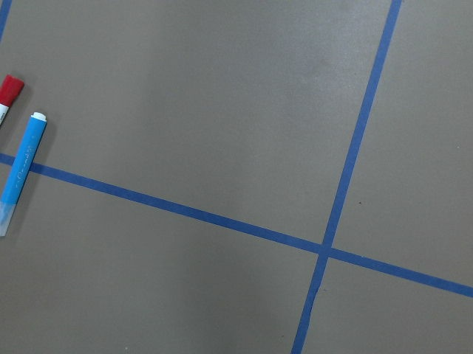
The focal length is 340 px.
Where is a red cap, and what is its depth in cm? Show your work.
Pixel: (12, 85)
Endpoints: (3, 104), (16, 78)
Apparent size = sqrt((16 - 3)**2 + (104 - 78)**2) = 29 px
Real size ~ 3.0 cm
Distance = focal length * real size / apparent size = 340 * 3.0 / 29 = 35.2 cm
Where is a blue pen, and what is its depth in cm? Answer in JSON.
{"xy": [37, 125], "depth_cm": 34.9}
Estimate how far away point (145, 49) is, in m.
0.360
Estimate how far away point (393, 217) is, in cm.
34.5
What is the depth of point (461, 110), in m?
0.346
